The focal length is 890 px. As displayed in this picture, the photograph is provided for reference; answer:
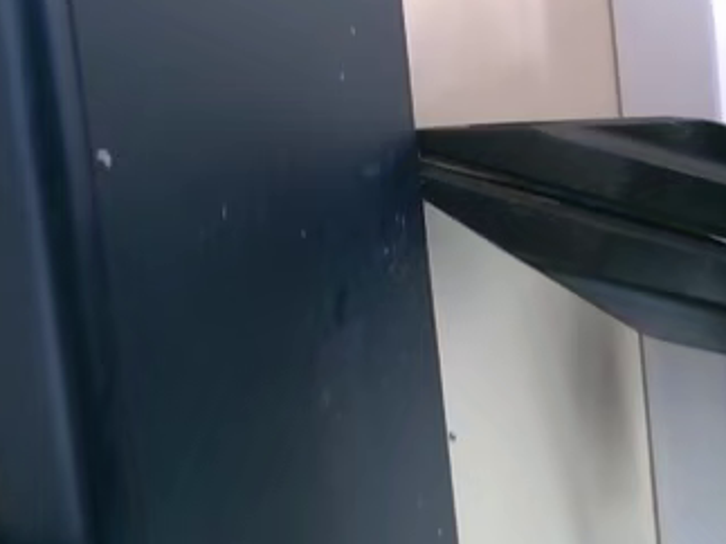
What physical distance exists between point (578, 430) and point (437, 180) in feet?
0.244

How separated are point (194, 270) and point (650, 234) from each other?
7.2cm

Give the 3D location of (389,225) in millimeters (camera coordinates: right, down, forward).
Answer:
(3, -6, 106)

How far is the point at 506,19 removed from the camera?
0.496 feet

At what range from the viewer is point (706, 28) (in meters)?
0.163

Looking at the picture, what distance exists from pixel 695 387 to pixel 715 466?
1.8 cm

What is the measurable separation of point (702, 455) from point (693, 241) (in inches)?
3.23

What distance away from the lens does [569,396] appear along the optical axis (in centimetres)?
16.9

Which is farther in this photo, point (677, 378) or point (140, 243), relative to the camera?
point (677, 378)

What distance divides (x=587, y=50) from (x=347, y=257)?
0.095m

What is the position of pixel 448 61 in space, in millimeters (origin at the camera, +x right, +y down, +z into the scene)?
(14, -34, 140)

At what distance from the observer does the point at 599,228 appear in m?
0.117

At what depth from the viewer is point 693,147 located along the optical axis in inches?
4.59

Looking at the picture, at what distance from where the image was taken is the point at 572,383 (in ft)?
0.555

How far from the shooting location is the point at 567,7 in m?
0.163

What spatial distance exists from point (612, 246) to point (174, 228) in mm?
71

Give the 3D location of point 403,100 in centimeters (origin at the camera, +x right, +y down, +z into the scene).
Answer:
(0.5, -2.2, 11.3)

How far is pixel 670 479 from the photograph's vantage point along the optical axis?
0.190 meters

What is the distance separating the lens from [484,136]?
0.383 feet
